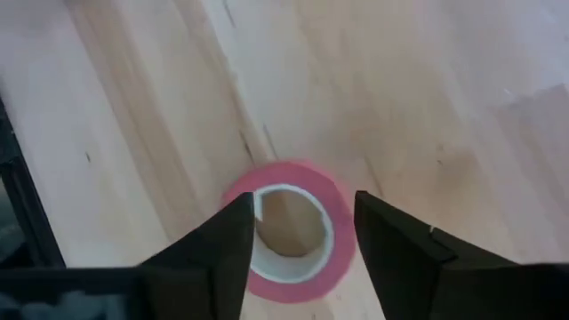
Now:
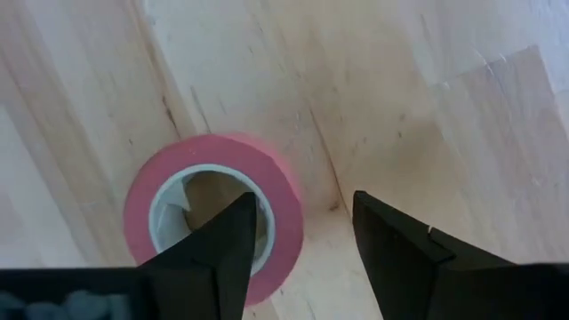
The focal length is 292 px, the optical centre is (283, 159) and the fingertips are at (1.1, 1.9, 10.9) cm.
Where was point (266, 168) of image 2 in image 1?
[325, 187]
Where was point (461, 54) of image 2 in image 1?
[492, 93]
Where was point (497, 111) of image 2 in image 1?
[529, 141]
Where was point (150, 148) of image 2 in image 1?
[232, 174]
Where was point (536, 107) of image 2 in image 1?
[565, 137]
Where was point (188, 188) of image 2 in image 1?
[263, 203]
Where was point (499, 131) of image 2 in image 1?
[531, 158]
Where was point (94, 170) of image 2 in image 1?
[188, 191]
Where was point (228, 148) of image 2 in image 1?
[294, 171]
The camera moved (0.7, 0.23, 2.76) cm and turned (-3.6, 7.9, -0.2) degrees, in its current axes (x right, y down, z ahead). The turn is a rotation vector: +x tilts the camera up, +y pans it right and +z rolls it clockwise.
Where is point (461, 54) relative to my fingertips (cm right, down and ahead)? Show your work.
Match in image 1: (492, 93)
Lens distortion: small
Corrected for the turn = (492, 93) rotated by (3.6, -7.9, 0.2) degrees = (439, 80)
Disparity in y = 80 − 54 = 26 px
Pixels from centre = 80 − 159 = -79 px
Depth = (focal length × move down − pixels from centre × move ahead) ÷ disparity = (292 × 0.23 − (-79) × 2.76) ÷ 26 = (67.16 − (-218.04)) ÷ 26 = 285.2 ÷ 26 = 11.0 cm
Right of the camera = (x − centre x) × depth ÷ focal length = (461 − 283) × 11.0 ÷ 292 = 6.7 cm
Down from the camera = (y − centre y) × depth ÷ focal length = (54 − 159) × 11.0 ÷ 292 = -4.0 cm
From the fingertips = (right, down, depth) − fingertips = (6.7, -4.0, 11.0) − (1.1, 1.9, 10.9) = (5.6, -5.9, 0.1) cm
Is that point where the fingertips would close? no
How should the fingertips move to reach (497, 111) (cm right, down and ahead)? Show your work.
Match in image 1: (529, 141)
Lens distortion: small
Corrected for the turn = (529, 141) rotated by (3.6, -7.9, 0.2) degrees = (468, 126)
Disparity in x = 468 − 497 = -29 px
Pixels from centre = 468 − 283 = 185 px
Depth = (focal length × move right − pixels from centre × move ahead) ÷ disparity = (292 × 0.7 − 185 × 2.76) ÷ (-29) = (204.4 − 510.6) ÷ (-29) = -306.2 ÷ (-29) = 10.6 cm
Right of the camera = (x − centre x) × depth ÷ focal length = (497 − 283) × 10.6 ÷ 292 = 7.8 cm
Down from the camera = (y − centre y) × depth ÷ focal length = (111 − 159) × 10.6 ÷ 292 = -1.7 cm
From the fingertips = (right, down, depth) − fingertips = (7.8, -1.7, 10.6) − (1.1, 1.9, 10.9) = (6.7, -3.6, -0.3) cm
Is that point where the fingertips would close? no
